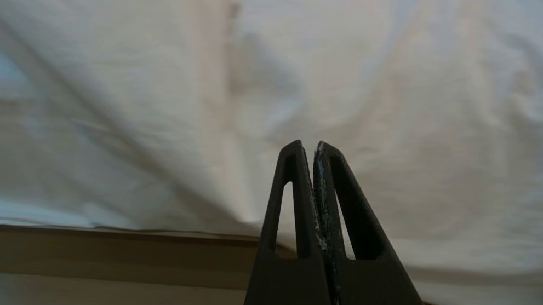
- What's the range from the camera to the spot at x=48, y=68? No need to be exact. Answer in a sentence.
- It's roughly 350 mm from the lens.
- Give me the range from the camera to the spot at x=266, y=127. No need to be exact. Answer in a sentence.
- The spot at x=266, y=127 sits about 346 mm away.
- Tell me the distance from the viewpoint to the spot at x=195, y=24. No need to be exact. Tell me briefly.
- Close to 358 mm.
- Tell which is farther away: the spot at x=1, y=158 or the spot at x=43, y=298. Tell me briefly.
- the spot at x=43, y=298
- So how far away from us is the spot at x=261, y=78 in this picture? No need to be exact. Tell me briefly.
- 360 mm or so.
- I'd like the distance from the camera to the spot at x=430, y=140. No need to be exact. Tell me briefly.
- Roughly 342 mm.
